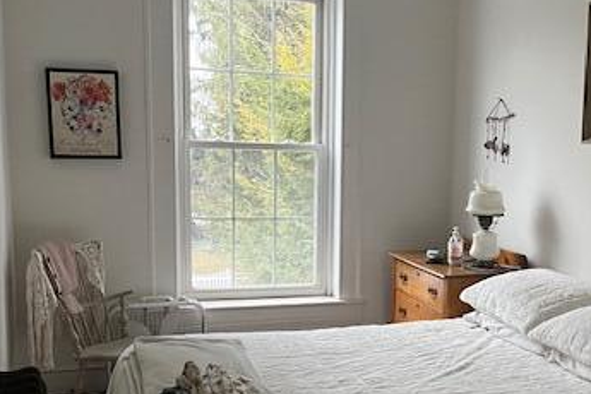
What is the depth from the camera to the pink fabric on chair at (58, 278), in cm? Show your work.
Edges: (54, 242), (69, 311)
Actual span across the line of sight ≈ 33.9 cm
Span in the image = √((69 - 54)² + (311 - 242)²) = 71 px
Focal length ≈ 790 px
Depth = focal length · actual span / span in the image = 790 · 33.9 / 71 = 377.2 cm
